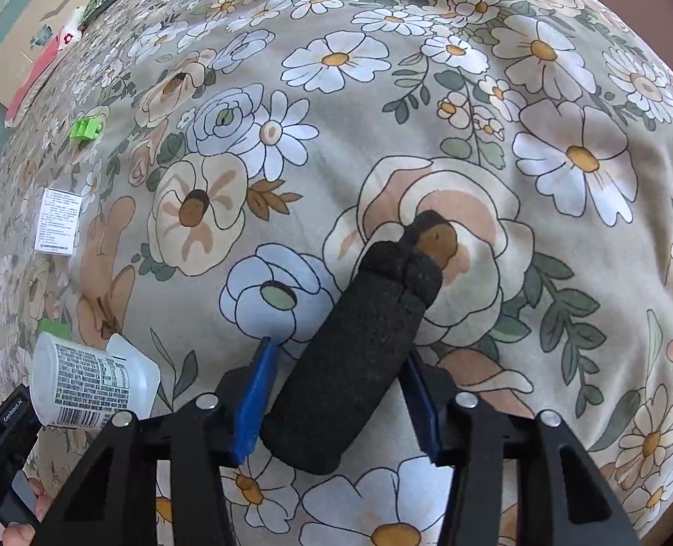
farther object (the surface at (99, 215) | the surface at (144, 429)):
The surface at (99, 215)
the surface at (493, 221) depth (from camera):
116 mm
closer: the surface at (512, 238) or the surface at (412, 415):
The surface at (412, 415)
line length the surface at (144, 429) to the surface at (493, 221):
150 mm
